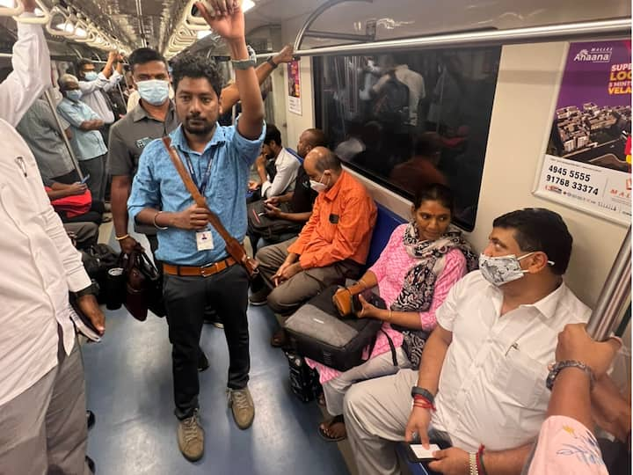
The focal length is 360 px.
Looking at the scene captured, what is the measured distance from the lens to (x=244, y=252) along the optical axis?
200cm

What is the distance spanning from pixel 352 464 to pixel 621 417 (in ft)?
5.00

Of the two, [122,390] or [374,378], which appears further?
[122,390]

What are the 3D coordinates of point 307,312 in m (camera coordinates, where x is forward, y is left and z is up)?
(2.17, 0.06, -0.45)

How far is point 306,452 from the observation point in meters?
2.17

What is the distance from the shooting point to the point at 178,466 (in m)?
2.10

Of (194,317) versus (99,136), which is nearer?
(194,317)

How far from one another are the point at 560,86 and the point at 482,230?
2.73 feet

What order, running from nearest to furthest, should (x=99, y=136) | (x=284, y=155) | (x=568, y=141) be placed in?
(x=568, y=141) < (x=284, y=155) < (x=99, y=136)

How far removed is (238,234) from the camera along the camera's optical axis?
1.96 m

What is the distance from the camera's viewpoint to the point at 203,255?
186cm

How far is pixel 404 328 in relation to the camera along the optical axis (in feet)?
6.87

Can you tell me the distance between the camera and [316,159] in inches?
116

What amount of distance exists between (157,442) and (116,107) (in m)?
9.00

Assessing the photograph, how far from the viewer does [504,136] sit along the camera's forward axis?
1.80 metres

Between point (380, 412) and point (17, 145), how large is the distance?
75.8 inches

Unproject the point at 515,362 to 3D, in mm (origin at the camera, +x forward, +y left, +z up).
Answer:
(1396, -771, -485)

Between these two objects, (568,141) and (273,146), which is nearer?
(568,141)

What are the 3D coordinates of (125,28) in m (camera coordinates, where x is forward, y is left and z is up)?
(8.61, 4.57, 4.99)

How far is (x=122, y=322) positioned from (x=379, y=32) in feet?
10.8

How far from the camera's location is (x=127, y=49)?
1580cm

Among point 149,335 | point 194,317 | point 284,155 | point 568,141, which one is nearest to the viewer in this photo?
point 568,141

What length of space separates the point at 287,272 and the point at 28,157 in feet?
6.28
